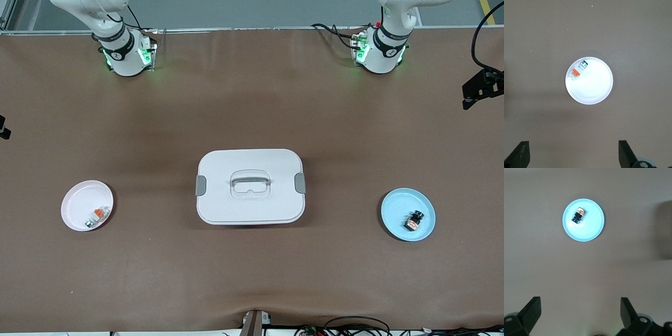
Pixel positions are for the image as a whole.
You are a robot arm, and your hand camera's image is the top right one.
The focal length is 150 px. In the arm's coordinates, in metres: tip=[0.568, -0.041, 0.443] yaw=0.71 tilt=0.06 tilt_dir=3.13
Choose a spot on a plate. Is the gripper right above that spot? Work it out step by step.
Plate: at (595, 89)
Where the gripper would land: (585, 94)
Gap right in the picture: about 0.040 m
Gap up in the picture: about 0.019 m
Picture right, in the arm's axes = (cos(yaw), sin(yaw)) = (cos(0.71), sin(0.71)) = (0.758, 0.652)
Picture up, in the arm's axes = (-sin(yaw), cos(yaw)) = (-0.652, 0.758)
Move = gap right * picture right + gap up * picture up = 0.040 * (0.758, 0.652) + 0.019 * (-0.652, 0.758) = (0.018, 0.040) m
Goal = tip + move = (0.568, -0.041) + (0.018, 0.040) = (0.586, -0.001) m
Length of the move = sqrt(0.018^2 + 0.040^2) = 0.044 m
Lined up (within 0.02 m)? 0.044 >= 0.02, so no
